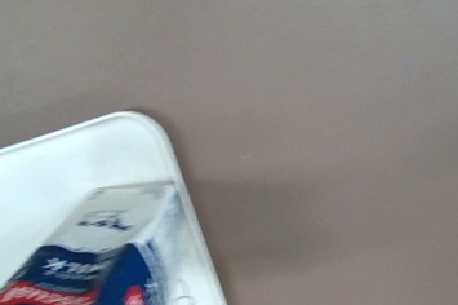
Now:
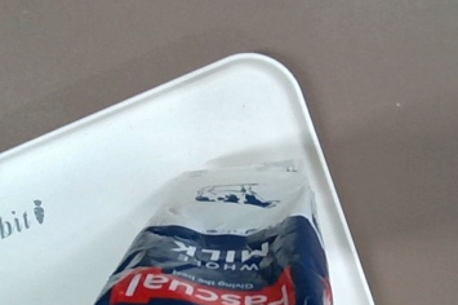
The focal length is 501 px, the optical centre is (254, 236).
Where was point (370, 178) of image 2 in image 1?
[226, 211]
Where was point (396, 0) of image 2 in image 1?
[245, 80]
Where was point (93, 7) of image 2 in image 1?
[13, 64]
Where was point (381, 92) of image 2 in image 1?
[233, 147]
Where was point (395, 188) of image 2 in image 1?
[245, 219]
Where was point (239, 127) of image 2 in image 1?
[123, 165]
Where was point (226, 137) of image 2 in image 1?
[113, 171]
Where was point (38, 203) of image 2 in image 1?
out of view
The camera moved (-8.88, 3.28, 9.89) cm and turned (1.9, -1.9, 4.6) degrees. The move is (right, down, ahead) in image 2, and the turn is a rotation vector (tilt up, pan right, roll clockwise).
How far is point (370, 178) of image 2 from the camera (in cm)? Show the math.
Match in image 1: (226, 211)
Lens distortion: small
Without the rotation = (226, 211) rotated by (-1.9, 1.9, -4.6) degrees = (241, 229)
Disparity in x = 241 - 370 = -129 px
Pixels from centre = 241 - 254 = -13 px
Depth = (focal length · move right - pixels from centre · move ahead) / disparity = (501 · (-8.88) - (-13) · 9.89) / (-129) = (-4448.88 - (-128.57)) / (-129) = -4320.31 / (-129) = 33.5 cm
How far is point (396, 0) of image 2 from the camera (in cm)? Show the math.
Match in image 1: (245, 80)
Lens distortion: small
Without the rotation = (245, 80) rotated by (-1.9, 1.9, -4.6) degrees = (250, 99)
Disparity in x = 250 - 396 = -146 px
Pixels from centre = 250 - 254 = -4 px
Depth = (focal length · move right - pixels from centre · move ahead) / disparity = (501 · (-8.88) - (-4) · 9.89) / (-146) = (-4448.88 - (-39.56)) / (-146) = -4409.32 / (-146) = 30.2 cm
